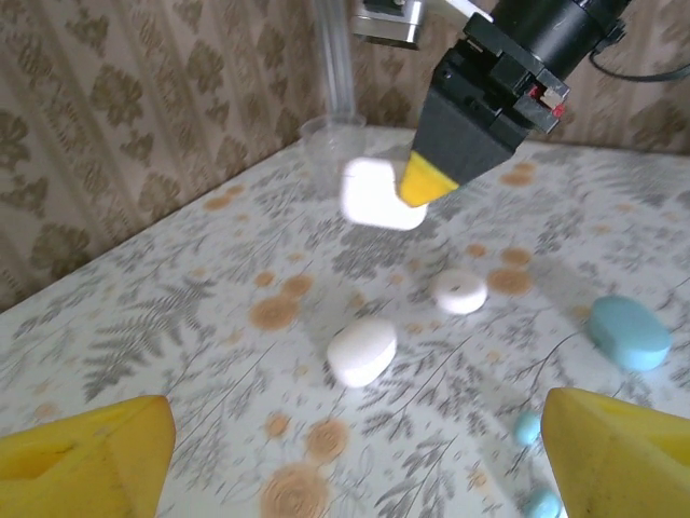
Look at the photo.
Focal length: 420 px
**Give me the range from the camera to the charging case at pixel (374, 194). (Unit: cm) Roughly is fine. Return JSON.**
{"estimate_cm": 27}

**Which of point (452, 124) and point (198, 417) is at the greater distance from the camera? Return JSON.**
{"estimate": "point (198, 417)"}

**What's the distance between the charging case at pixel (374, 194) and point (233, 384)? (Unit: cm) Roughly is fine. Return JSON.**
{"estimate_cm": 18}

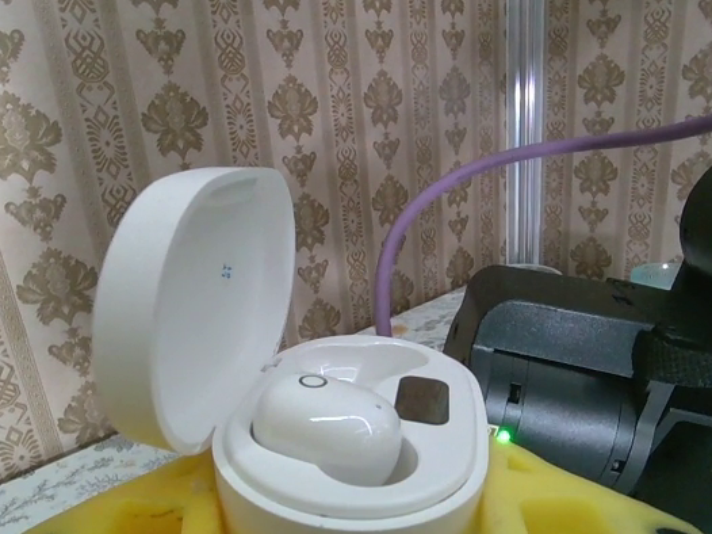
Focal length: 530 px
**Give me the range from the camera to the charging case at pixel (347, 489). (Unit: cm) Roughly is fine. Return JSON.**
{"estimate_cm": 6}

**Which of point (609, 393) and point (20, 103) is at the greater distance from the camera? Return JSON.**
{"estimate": "point (20, 103)"}

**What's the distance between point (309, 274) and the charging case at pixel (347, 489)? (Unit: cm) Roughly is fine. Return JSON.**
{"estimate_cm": 61}

